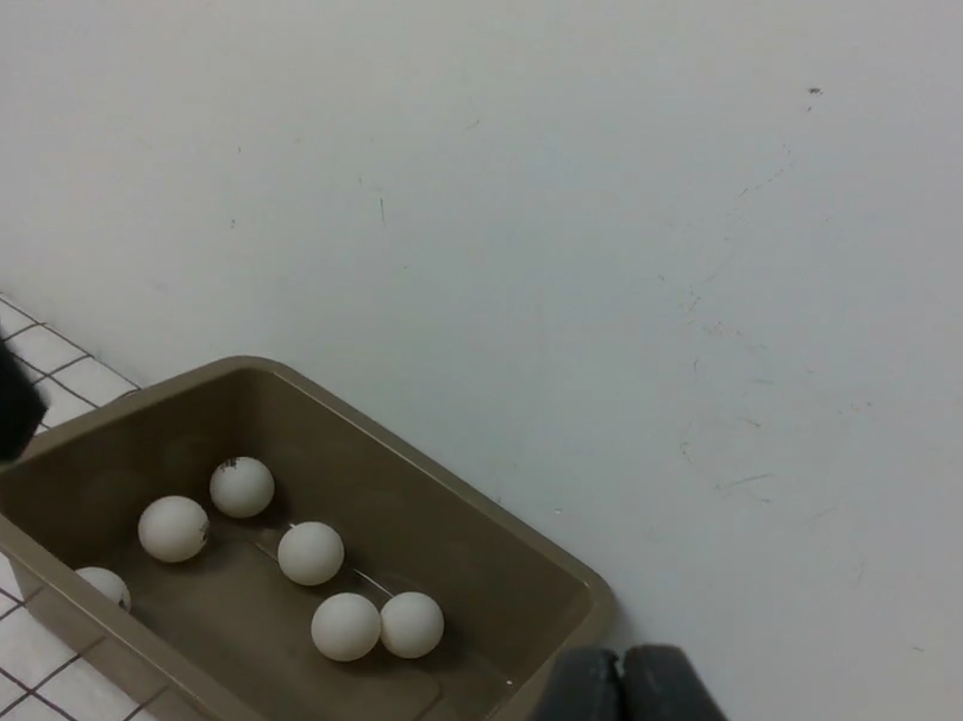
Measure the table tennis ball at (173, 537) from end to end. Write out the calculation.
True size: about 3.9 cm
Edge pixels: (173, 496), (173, 562)
Size in pixels = 562 - 496 = 66 px
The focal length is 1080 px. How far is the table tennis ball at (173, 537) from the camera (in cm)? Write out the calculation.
Depth = focal length * true size / size in pixels = 1080 * 3.9 / 66 = 63.8 cm
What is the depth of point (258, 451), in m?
0.709
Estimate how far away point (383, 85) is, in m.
0.588
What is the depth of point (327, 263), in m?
0.659
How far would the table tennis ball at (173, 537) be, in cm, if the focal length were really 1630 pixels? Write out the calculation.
Depth = focal length * true size / size in pixels = 1630 * 3.9 / 66 = 96.3 cm
